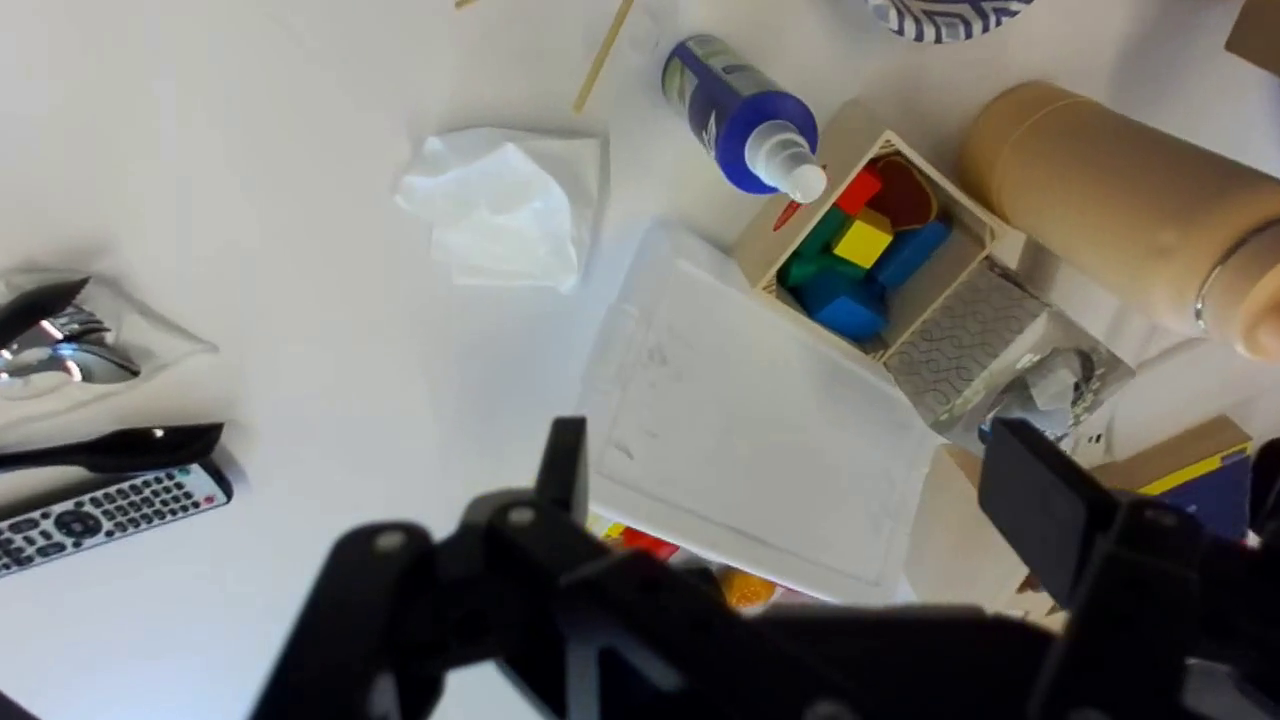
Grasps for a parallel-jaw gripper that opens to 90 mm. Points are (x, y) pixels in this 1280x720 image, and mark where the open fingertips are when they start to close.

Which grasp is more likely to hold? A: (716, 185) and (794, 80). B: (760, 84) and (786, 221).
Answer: B

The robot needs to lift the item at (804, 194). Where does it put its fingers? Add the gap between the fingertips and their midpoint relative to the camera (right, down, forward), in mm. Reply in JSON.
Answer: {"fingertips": [[752, 222], [829, 90]], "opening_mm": 70, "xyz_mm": [70, -99, 356]}

